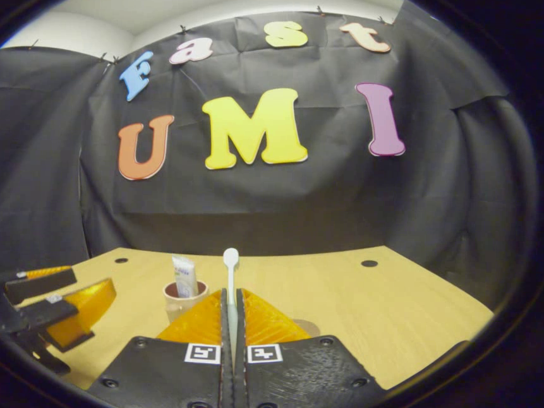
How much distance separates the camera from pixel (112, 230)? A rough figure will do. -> Somewhere near 76 centimetres.
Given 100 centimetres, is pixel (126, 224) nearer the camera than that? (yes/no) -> yes
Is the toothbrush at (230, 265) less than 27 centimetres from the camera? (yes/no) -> yes
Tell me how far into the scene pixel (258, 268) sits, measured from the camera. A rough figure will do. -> Close to 62 centimetres.
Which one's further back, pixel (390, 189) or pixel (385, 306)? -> Looks like pixel (390, 189).
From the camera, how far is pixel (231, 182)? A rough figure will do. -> 68 centimetres, roughly.
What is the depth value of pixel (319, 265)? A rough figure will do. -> Approximately 61 centimetres.
